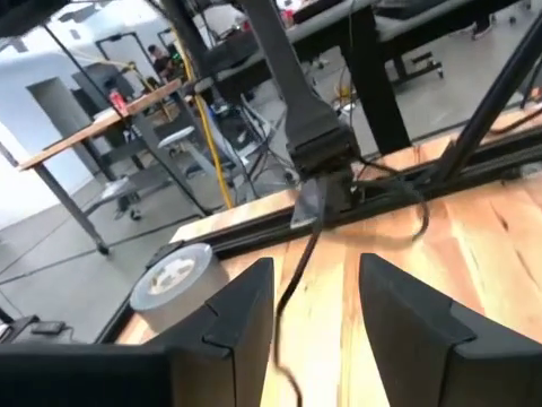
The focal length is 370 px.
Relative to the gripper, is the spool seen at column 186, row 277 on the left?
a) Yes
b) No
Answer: a)
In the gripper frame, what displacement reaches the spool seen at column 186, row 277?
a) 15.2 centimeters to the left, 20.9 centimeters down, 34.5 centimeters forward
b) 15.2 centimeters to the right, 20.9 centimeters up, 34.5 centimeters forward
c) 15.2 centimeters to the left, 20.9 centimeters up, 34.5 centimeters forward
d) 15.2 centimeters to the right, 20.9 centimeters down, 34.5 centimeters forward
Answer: a)
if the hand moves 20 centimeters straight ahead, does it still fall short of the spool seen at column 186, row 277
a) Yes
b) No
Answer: a)
